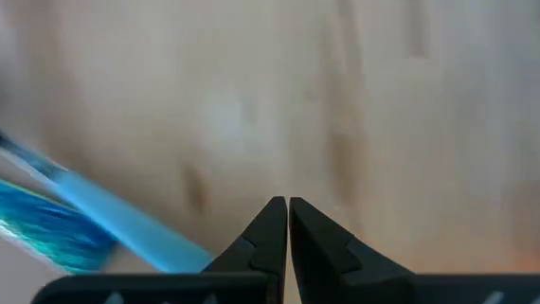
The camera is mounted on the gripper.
Q1. distance from camera to the spot at pixel <278, 47>?
1: 75 millimeters
2: 229 millimeters
3: 131 millimeters
4: 43 millimeters
A1. 3

Q2. Pick the nearer of the spot at pixel <533, 264> and the spot at pixel <259, 170>.
1: the spot at pixel <533, 264>
2: the spot at pixel <259, 170>
A2. 2

Q3. Estimate the camera's range to the spot at pixel <239, 149>.
1: 407 millimeters
2: 126 millimeters
3: 734 millimeters
4: 226 millimeters
A3. 2

